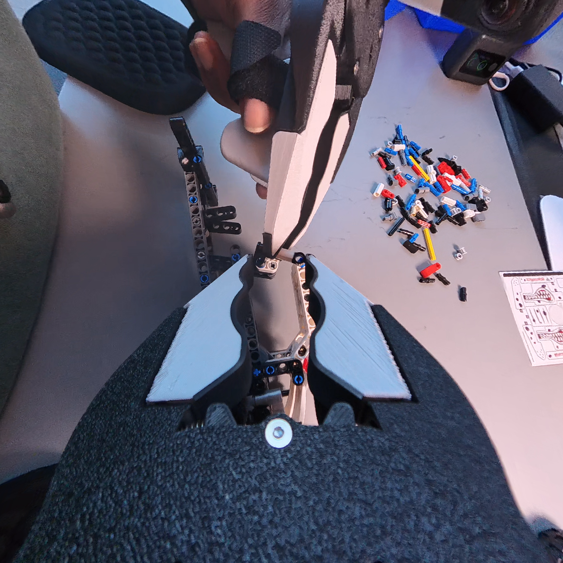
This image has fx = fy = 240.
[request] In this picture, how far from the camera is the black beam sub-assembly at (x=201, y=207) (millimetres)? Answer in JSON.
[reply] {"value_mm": 170}
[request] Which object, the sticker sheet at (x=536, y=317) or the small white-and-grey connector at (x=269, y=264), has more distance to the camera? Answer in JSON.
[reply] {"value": "sticker sheet"}
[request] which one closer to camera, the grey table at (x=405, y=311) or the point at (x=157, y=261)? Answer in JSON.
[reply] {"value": "point at (x=157, y=261)"}
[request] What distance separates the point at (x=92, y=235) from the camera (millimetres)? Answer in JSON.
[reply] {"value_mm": 208}
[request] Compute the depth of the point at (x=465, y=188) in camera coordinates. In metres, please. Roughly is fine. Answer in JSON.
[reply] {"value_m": 0.31}
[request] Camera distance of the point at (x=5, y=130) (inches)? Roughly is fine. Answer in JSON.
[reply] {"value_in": 6}
